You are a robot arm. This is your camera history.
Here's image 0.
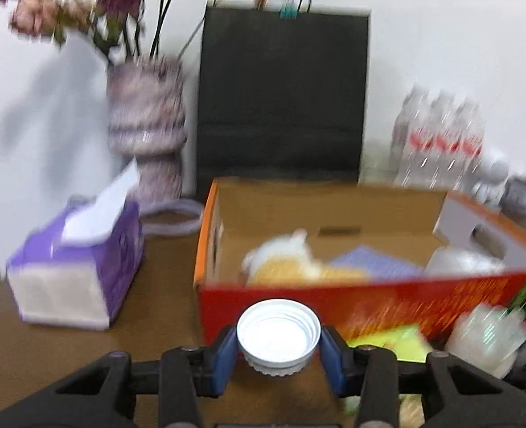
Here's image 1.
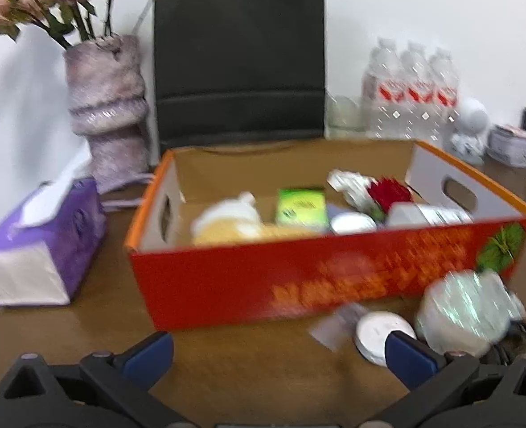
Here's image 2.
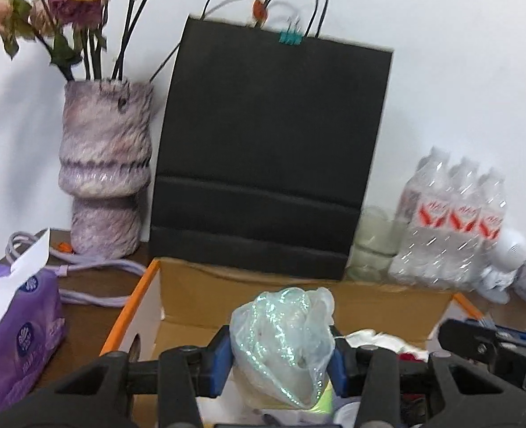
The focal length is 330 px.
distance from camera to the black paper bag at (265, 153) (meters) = 0.392
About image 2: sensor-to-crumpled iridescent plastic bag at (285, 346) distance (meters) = 0.121
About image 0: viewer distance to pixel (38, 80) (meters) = 0.540
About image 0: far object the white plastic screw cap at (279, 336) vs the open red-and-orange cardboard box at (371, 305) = open red-and-orange cardboard box
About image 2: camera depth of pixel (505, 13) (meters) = 0.412
